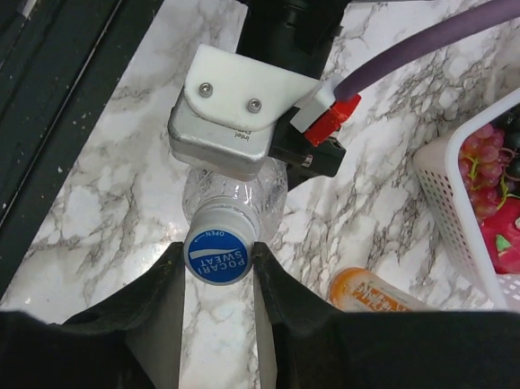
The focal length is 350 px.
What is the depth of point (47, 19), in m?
0.342
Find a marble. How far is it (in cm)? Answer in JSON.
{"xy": [116, 214], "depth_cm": 38.4}
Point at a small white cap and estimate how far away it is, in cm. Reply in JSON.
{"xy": [224, 232], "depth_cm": 13.9}
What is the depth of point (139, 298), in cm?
8.9
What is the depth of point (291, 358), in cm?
4.8
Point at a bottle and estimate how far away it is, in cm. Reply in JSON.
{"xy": [231, 212], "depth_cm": 15.0}
